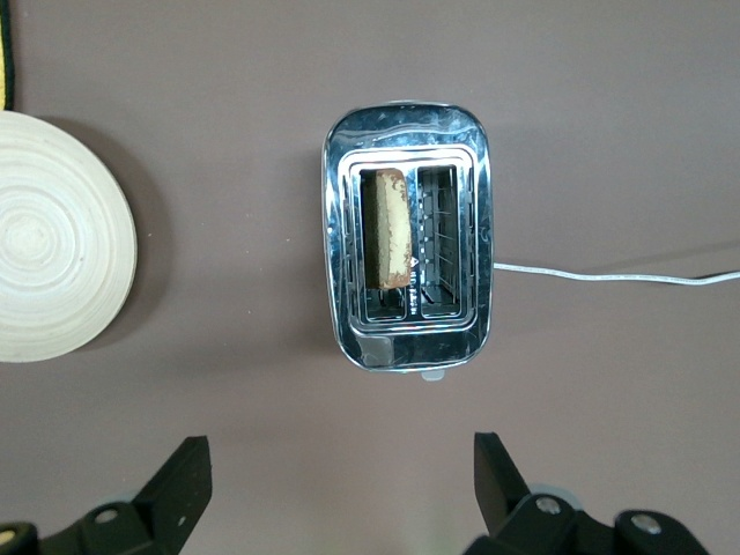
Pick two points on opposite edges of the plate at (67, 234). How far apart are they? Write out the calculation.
Physical span: about 26.9 cm
Opposite edges: (68, 134), (68, 352)
Span in the image = 352 - 134 = 218 px
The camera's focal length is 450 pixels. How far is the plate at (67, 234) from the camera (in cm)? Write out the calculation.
Depth = focal length * physical span / span in the image = 450 * 26.9 / 218 = 55.5 cm
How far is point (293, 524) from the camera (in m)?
0.65
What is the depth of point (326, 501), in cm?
64.2
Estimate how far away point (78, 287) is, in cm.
56.5
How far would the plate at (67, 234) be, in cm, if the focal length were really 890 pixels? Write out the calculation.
Depth = focal length * physical span / span in the image = 890 * 26.9 / 218 = 109.8 cm
